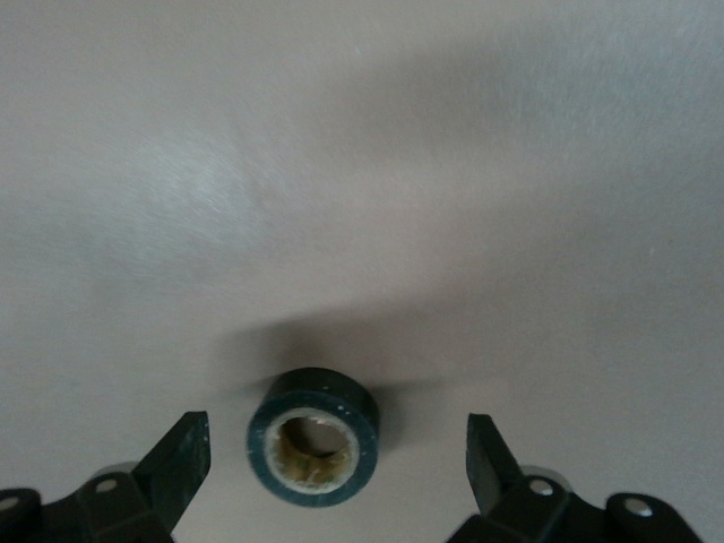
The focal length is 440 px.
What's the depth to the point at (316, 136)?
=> 14.9 cm
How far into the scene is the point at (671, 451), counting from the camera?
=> 17.5 cm
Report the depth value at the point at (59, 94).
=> 15.0 cm
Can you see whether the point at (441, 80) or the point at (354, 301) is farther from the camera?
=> the point at (354, 301)
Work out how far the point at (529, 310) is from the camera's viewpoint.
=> 16.2 cm
